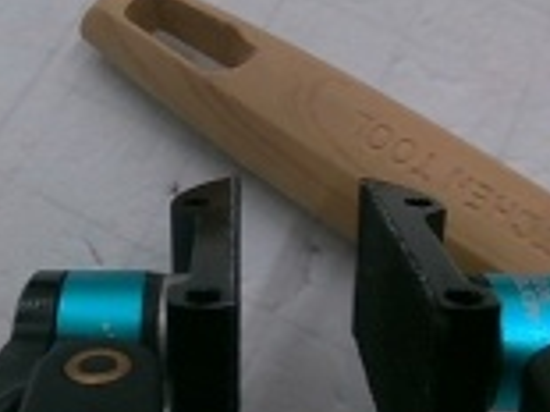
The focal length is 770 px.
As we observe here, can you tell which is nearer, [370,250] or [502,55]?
[370,250]

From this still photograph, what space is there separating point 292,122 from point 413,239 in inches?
1.16

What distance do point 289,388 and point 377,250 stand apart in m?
0.034

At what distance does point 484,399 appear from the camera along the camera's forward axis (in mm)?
75

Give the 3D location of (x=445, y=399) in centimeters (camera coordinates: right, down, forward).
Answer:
(1.6, 1.9, 7.5)

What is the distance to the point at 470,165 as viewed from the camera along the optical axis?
10.3cm

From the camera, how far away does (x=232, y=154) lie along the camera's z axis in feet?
0.412

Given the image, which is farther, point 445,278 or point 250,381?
point 250,381

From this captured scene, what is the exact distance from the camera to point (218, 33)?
129 mm

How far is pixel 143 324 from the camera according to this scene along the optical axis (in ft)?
0.257

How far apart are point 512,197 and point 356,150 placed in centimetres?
2.1

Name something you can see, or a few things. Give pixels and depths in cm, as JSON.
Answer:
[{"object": "wooden handle", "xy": [487, 204], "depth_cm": 10.1}]

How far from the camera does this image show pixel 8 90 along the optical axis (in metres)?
0.129

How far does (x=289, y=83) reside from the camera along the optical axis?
0.114m

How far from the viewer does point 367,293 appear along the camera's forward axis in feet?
0.308

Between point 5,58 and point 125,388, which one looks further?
point 5,58

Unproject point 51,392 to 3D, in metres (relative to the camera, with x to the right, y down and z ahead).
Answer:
(-0.019, 0.016, 0.064)
